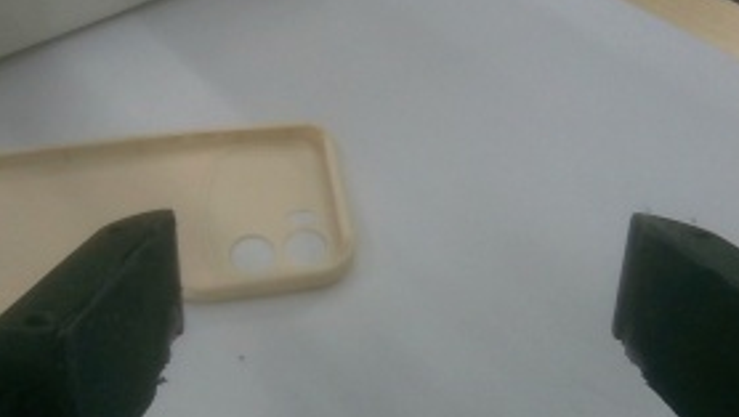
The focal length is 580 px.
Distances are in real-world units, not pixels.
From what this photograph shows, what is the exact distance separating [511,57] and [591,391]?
180mm

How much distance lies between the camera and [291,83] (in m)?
0.29

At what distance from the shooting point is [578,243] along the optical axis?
236mm

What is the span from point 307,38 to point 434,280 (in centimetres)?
15.9

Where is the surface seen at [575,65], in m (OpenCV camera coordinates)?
(0.108, -0.075, 0.306)

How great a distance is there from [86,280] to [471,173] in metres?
0.20

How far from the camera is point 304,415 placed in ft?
0.62

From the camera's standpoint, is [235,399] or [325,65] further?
[325,65]

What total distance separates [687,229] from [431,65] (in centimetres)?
22.7

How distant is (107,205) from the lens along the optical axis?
0.23 m

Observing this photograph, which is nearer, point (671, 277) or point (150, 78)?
point (671, 277)

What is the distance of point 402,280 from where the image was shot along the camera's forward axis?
223 mm

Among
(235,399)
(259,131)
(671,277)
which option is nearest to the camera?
(671,277)

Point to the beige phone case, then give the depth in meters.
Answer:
[102,197], 0.237 meters

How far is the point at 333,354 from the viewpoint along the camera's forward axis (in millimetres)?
203

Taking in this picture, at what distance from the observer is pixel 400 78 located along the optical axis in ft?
0.96

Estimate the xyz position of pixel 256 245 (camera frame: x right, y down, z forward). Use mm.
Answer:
(-45, 15, 228)

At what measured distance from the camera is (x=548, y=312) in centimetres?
21.7
